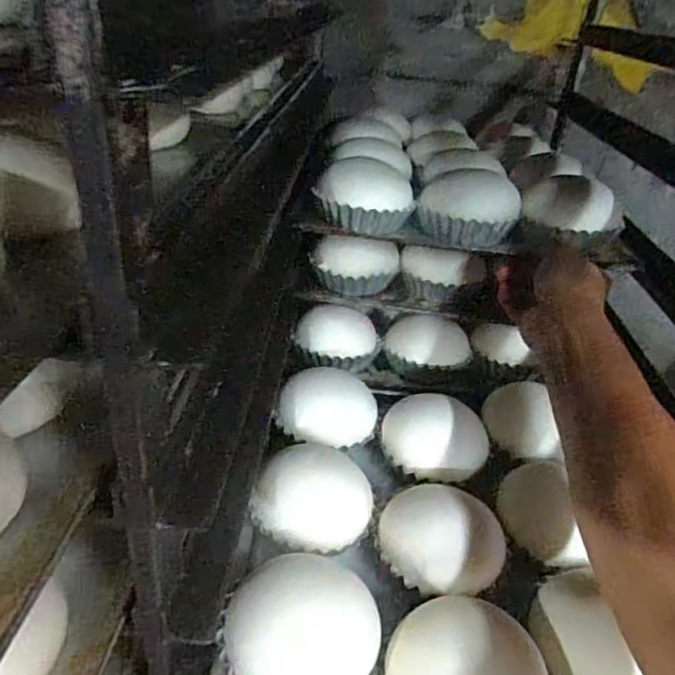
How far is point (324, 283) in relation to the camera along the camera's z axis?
1.912 ft

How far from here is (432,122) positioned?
791 mm

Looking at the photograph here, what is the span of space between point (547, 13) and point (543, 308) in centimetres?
53.9

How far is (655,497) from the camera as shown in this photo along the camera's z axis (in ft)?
0.95

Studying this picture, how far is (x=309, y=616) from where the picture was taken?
0.35 m

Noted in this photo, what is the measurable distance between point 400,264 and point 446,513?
285mm

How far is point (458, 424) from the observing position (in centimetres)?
48.7

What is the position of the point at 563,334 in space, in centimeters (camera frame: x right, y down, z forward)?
(16.7, -0.2, 41.3)

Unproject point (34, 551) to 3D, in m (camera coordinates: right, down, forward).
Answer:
(-0.115, 0.082, 0.213)

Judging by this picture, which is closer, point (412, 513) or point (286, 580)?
point (286, 580)

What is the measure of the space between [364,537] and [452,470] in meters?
0.10

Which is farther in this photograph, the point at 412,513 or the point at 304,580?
the point at 412,513

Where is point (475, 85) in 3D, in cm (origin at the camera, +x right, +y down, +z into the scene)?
(21.0, -38.2, 84.8)

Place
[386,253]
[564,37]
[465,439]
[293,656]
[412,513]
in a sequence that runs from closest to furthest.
[293,656] < [412,513] < [465,439] < [386,253] < [564,37]

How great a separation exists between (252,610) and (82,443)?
0.15 m

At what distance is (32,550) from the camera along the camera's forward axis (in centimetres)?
21.3

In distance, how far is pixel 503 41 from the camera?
2.637 ft

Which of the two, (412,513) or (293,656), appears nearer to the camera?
(293,656)

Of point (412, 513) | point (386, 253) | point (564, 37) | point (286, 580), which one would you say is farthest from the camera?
point (564, 37)

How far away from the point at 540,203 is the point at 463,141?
21.3 centimetres

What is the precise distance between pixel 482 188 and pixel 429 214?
6.1cm

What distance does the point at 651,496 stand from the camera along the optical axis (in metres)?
0.29

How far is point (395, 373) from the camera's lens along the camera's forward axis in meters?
0.60
